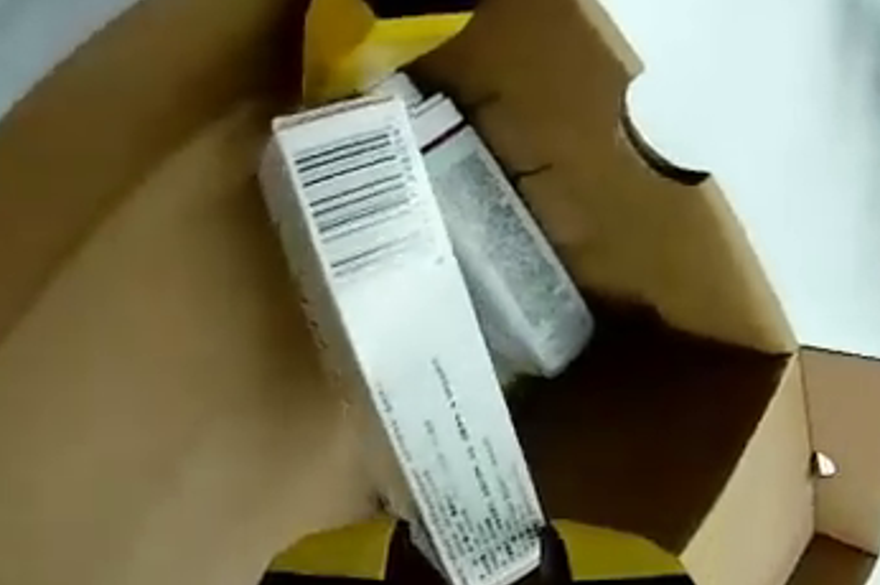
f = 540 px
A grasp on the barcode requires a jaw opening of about 2.2 centimeters.
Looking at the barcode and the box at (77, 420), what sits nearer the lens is the barcode.
